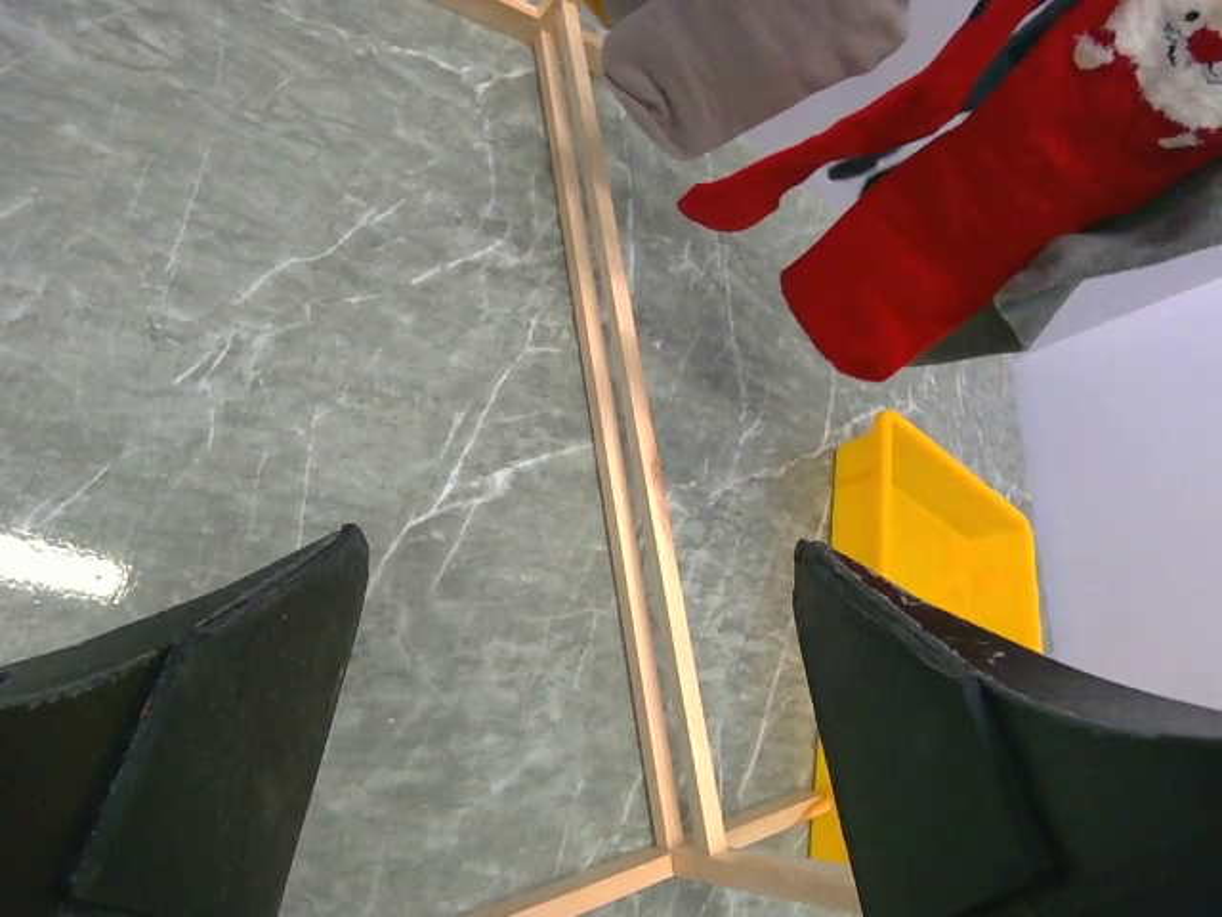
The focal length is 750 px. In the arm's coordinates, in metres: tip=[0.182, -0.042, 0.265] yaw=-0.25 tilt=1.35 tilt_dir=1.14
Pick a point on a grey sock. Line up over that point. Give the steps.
Grey sock: at (755, 69)
Spot straight below the gripper: (247, 674)
Gap right in the picture: about 0.131 m
Gap up in the picture: about 0.281 m
Picture right, in the arm's axes = (cos(yaw), sin(yaw)) = (cos(-0.25), sin(-0.25)) = (0.969, -0.247)
Picture up, in the arm's axes = (-sin(yaw), cos(yaw)) = (0.247, 0.969)
Move = gap right * picture right + gap up * picture up = 0.131 * (0.969, -0.247) + 0.281 * (0.247, 0.969) = (0.196, 0.240) m
Goal = tip + move = (0.182, -0.042) + (0.196, 0.240) = (0.378, 0.198) m
Length of the move = sqrt(0.196^2 + 0.240^2) = 0.310 m
Lined up before moving (within 0.02 m)? 0.310 >= 0.02, so no
